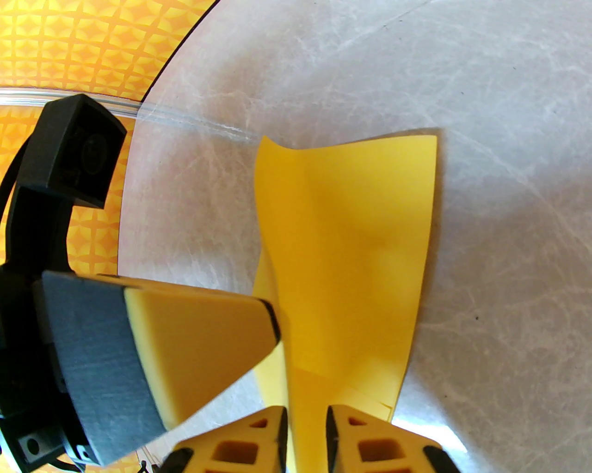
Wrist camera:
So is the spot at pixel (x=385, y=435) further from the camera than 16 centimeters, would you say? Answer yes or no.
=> no
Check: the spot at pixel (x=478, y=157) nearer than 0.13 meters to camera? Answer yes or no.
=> yes
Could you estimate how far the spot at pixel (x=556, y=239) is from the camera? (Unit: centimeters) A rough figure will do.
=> 7 centimeters
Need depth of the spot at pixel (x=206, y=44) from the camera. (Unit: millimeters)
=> 283 millimeters
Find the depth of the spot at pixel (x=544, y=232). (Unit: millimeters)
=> 69 millimeters
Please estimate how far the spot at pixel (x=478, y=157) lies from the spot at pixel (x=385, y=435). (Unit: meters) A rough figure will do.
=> 0.09 meters
